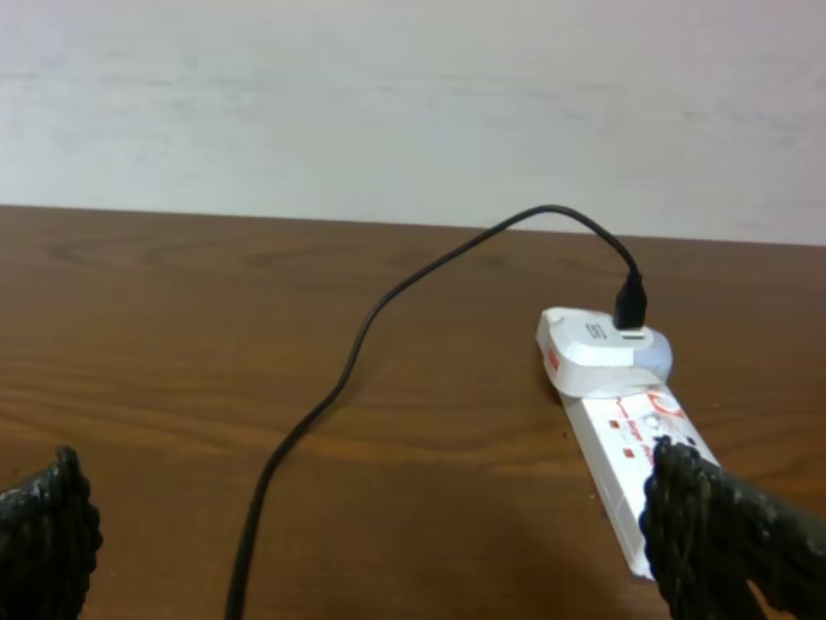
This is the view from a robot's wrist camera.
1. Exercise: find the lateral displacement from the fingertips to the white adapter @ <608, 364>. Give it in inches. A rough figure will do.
6 in to the right, roughly.
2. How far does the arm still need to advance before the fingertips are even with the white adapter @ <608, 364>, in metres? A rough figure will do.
Looks like 0.21 m.
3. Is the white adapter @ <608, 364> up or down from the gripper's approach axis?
Move down.
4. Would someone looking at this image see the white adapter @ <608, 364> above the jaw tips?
Yes.
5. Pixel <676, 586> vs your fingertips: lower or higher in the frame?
In the frame, pixel <676, 586> appears lower than the fingertips.
